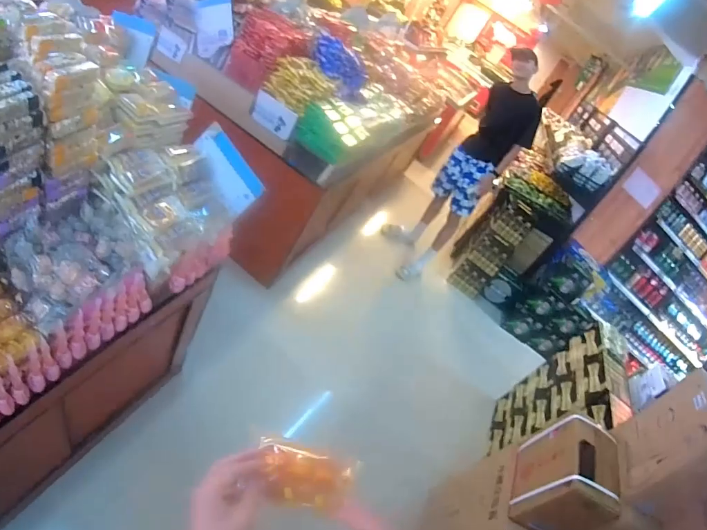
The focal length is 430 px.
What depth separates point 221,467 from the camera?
398mm

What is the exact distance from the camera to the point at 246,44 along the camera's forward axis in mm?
1672

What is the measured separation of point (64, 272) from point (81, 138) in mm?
296

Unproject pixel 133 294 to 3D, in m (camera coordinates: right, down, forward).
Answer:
(-0.497, 0.076, 0.868)

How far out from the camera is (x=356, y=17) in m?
2.890

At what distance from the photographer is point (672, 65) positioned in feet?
8.568

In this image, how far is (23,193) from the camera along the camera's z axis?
66.5cm

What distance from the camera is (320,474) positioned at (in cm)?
44.3

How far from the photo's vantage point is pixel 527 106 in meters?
2.360

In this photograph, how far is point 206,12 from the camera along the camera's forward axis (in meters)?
1.704

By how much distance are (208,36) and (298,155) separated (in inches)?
30.07

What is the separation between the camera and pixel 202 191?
1079 mm

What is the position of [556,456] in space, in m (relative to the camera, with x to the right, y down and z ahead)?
(0.670, 0.649, 1.192)

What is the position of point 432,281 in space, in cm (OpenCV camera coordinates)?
(56.5, 12.1, 301.6)
